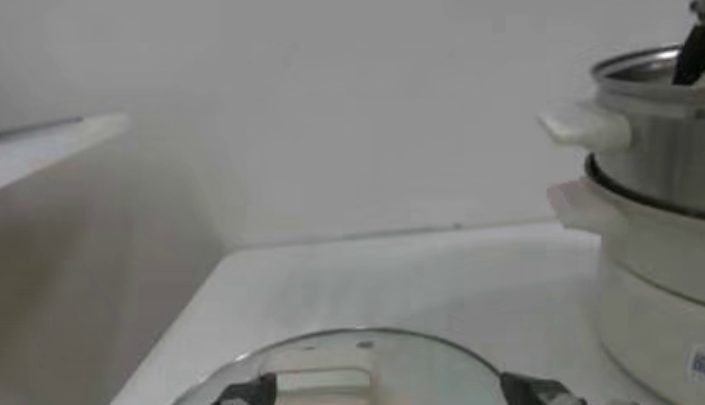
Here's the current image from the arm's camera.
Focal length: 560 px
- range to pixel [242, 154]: 29.6 in
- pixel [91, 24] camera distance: 28.5 in
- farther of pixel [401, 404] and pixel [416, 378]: pixel [416, 378]
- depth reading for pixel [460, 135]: 28.0 in
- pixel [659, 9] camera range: 25.4 in
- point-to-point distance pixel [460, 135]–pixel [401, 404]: 16.3 in
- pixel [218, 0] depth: 27.5 in
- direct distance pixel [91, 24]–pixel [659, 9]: 26.6 in
